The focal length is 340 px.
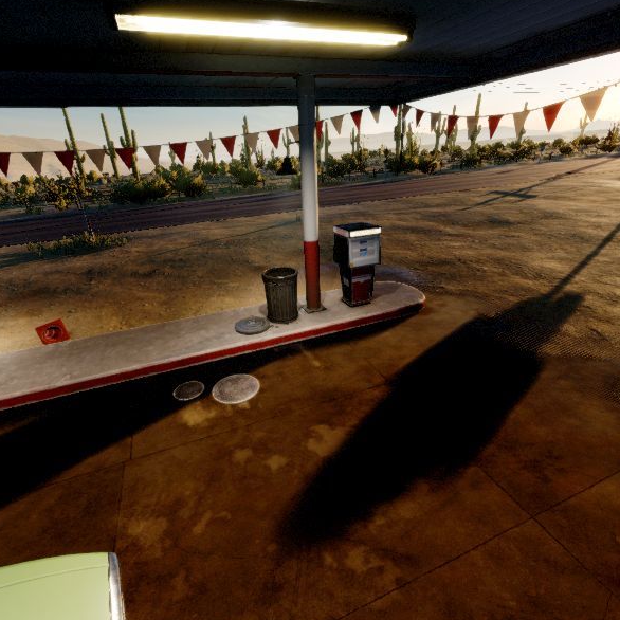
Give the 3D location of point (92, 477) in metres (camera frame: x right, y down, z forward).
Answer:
(-2.30, 1.77, 3.52)

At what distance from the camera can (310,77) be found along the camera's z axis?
505 cm

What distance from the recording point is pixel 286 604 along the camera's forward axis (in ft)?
8.19

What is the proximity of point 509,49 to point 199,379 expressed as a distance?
22.4 feet

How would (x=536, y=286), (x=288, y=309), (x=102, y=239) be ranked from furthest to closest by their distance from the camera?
(x=102, y=239) → (x=536, y=286) → (x=288, y=309)

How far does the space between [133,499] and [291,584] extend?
1.74 meters

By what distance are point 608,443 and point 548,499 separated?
113 centimetres

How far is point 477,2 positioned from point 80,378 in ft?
21.7

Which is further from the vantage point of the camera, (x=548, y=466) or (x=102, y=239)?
(x=102, y=239)

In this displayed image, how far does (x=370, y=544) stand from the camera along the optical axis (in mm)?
2871

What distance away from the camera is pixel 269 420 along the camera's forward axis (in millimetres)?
4222

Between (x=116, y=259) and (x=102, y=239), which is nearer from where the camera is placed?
(x=116, y=259)

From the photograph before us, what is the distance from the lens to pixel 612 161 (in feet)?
106

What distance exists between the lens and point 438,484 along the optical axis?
133 inches

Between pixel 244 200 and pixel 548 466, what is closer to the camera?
pixel 548 466

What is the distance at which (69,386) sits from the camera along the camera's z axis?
4.77 metres

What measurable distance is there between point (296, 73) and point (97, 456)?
5.74 meters

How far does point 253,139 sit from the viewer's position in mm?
7159

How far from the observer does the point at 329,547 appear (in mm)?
2852

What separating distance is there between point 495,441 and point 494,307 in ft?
12.6

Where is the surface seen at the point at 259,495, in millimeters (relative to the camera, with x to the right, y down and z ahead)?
(-494, 1804, 3294)

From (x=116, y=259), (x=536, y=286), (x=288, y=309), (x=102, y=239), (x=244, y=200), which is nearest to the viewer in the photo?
(x=288, y=309)

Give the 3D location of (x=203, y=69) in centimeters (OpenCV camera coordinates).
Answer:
(-144, -324, 449)
